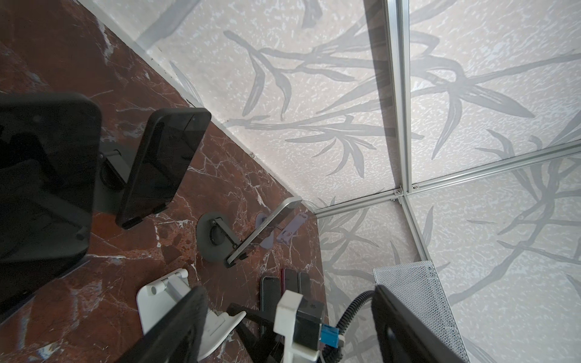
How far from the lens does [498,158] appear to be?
69.8cm

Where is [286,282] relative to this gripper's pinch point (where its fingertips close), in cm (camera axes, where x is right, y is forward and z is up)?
(-0.7, 43.1, -19.4)

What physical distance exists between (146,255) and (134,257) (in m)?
0.01

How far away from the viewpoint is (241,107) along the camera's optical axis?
0.48 m

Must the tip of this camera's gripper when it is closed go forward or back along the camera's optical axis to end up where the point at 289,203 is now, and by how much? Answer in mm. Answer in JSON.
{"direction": "forward", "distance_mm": 201}

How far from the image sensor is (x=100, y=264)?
8.60 inches

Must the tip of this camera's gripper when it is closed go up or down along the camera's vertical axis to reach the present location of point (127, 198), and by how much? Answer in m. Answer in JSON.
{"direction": "up", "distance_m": 0.034}

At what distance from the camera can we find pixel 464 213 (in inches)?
28.30

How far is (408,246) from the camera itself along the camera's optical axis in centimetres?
75.8

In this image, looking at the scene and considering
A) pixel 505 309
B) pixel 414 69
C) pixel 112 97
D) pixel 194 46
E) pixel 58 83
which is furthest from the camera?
pixel 505 309

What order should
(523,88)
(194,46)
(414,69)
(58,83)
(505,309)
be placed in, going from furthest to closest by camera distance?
(505,309), (523,88), (414,69), (194,46), (58,83)

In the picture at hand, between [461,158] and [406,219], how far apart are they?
0.884 feet

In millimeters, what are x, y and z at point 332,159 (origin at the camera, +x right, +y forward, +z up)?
(139, 667, 65)

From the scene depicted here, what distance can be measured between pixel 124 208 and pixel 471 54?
0.63m

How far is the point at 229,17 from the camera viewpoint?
335 millimetres

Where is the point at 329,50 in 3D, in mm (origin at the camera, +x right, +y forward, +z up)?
(76, 388, 232)

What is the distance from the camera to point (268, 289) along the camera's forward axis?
45.1 centimetres

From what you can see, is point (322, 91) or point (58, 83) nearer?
point (58, 83)

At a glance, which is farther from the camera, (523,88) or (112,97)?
(523,88)

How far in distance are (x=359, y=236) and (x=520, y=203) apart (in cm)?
51.6

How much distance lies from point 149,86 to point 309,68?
0.29 m

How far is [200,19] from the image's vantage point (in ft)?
1.09

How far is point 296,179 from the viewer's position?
74.3cm

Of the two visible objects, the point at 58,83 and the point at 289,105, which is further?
the point at 289,105

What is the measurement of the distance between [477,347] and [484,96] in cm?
64.2

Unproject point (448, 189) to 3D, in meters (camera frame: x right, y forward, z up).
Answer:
(0.603, 0.771, -0.032)

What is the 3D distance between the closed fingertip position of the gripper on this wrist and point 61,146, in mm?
138
